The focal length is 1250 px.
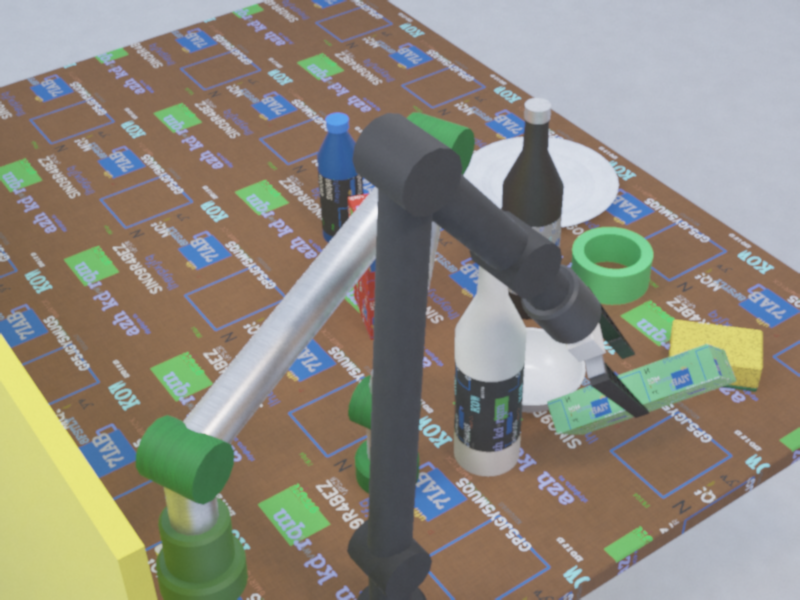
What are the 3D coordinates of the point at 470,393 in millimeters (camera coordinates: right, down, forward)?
(76, 101, 1347)

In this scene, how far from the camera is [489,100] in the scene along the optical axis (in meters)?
2.037

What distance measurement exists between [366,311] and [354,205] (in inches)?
5.48

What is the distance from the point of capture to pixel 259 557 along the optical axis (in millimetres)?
1342

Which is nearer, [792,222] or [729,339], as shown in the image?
[729,339]

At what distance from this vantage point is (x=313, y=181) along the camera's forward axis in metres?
1.873

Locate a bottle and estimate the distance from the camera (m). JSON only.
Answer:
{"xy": [489, 381], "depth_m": 1.325}

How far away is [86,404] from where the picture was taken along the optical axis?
4.999 feet

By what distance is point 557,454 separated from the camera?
1.446 m

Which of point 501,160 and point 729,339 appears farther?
point 501,160

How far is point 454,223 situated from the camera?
98.4cm

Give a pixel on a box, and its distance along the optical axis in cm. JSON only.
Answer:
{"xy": [646, 388], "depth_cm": 129.6}

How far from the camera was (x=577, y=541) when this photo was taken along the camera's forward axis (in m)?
1.349

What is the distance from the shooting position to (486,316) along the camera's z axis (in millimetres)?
1290

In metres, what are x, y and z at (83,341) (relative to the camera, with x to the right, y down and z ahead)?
(-0.408, 0.053, 1.611)

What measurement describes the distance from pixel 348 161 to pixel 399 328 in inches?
27.72

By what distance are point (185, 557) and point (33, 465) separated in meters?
0.151

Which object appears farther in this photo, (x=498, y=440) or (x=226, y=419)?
(x=498, y=440)

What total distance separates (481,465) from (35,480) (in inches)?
21.33
